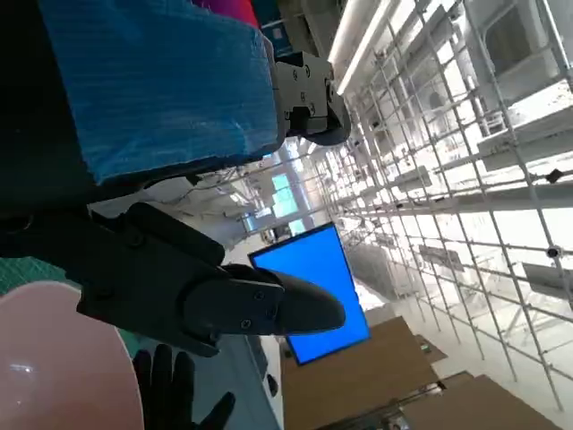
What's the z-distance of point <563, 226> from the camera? 297.0cm
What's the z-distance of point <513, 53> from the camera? 278.9cm
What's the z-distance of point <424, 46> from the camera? 387.1cm
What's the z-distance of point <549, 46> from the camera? 241.1cm
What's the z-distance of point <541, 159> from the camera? 293.8cm
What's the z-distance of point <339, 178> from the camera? 642.1cm
